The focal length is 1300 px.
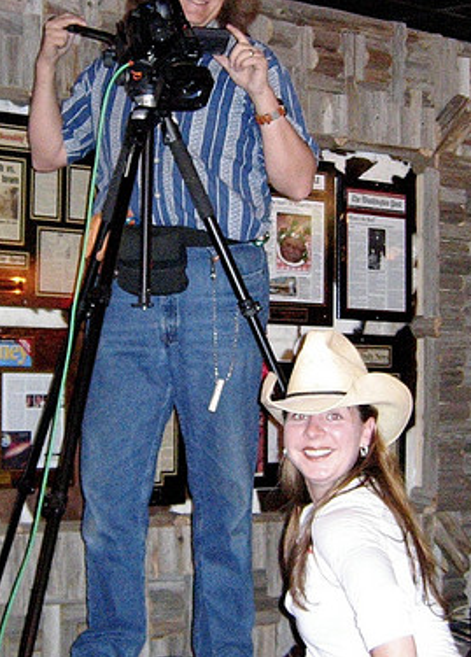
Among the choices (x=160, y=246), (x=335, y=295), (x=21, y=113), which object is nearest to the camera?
(x=160, y=246)

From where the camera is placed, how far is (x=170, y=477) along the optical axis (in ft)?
13.0

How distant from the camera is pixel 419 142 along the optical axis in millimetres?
4631

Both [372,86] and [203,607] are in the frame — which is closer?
[203,607]

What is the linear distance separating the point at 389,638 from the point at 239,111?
4.78 feet

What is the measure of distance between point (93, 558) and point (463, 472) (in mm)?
2074

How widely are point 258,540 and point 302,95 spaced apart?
1476mm

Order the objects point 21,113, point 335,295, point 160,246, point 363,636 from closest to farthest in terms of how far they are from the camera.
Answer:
point 363,636, point 160,246, point 21,113, point 335,295

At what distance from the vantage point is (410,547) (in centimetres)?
207

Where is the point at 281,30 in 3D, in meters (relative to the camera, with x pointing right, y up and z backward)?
(0.15, 0.98, -4.32)

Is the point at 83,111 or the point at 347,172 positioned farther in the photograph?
the point at 347,172

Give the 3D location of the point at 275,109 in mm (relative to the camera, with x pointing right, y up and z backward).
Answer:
(85, 466, -2782)

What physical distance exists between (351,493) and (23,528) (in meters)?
1.71

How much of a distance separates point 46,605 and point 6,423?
534 millimetres

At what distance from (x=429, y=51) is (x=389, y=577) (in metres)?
3.12

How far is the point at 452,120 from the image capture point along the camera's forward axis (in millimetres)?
4732

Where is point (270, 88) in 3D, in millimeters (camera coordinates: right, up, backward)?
(73, 505, -2753)

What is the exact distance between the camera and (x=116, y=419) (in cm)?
285

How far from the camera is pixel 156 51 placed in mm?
2576

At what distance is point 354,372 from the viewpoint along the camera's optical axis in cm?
230

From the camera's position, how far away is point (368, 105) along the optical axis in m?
4.52

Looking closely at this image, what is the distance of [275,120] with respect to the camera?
2.79m
